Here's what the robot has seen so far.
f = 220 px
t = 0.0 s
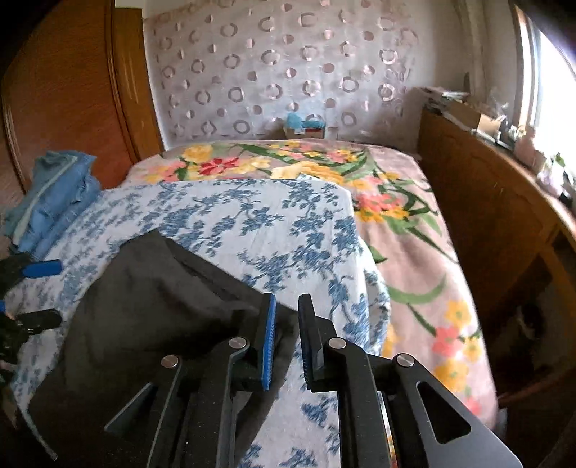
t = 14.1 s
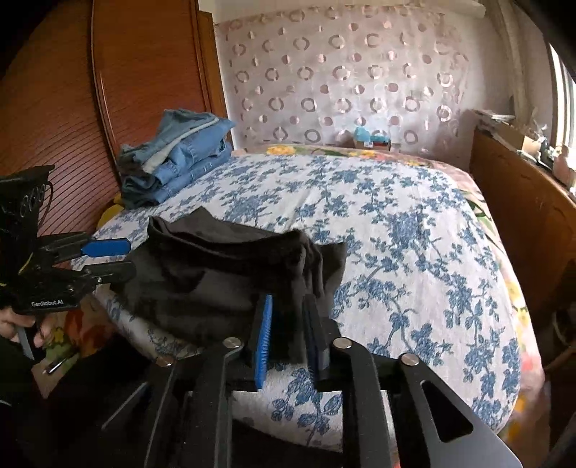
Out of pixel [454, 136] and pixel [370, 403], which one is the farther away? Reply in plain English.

My answer is pixel [454, 136].

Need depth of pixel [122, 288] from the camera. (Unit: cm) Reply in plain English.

Somewhere near 17.8 centimetres.

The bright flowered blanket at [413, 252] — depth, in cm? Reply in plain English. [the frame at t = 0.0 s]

Roughly 52.2 centimetres.

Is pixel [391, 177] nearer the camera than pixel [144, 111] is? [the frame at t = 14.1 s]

Yes

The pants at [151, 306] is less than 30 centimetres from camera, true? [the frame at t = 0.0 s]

Yes

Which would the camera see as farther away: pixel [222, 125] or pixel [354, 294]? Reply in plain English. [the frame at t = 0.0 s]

Pixel [222, 125], I'd say.

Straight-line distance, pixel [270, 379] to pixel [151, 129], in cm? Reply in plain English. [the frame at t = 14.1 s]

111.9 centimetres

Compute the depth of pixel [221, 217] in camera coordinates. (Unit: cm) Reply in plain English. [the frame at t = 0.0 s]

The depth is 23.7 centimetres.

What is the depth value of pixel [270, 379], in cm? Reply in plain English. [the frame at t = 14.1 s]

Pixel [270, 379] sits about 14.0 centimetres away.

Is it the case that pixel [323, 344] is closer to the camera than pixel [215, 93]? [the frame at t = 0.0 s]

Yes

